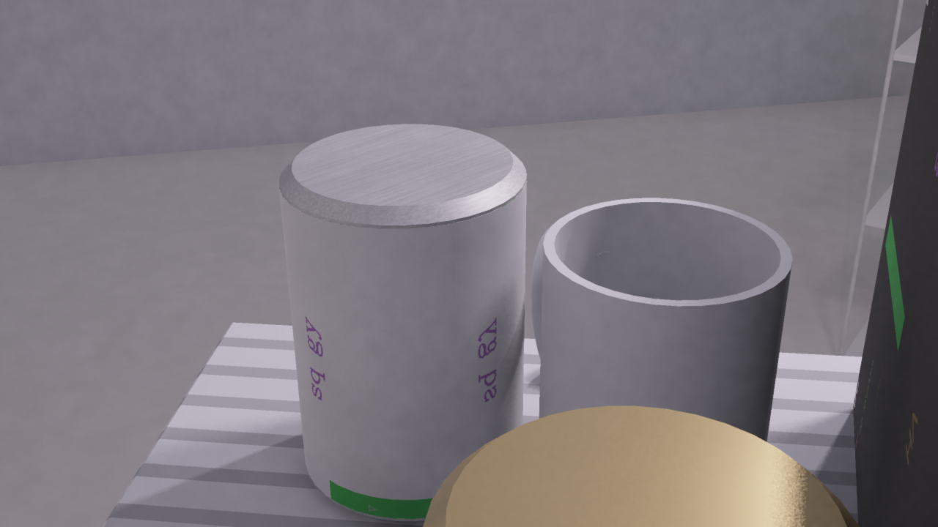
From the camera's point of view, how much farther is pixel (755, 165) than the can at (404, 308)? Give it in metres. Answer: ~2.76 m.
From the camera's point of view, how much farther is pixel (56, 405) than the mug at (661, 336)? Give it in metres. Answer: ~1.76 m.
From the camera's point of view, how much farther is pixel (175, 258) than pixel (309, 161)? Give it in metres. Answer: ~2.25 m.
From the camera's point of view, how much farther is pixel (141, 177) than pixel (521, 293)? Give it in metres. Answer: ~2.69 m.
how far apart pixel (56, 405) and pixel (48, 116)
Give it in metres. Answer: ~1.32 m.
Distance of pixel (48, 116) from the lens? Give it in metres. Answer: ~3.08 m.
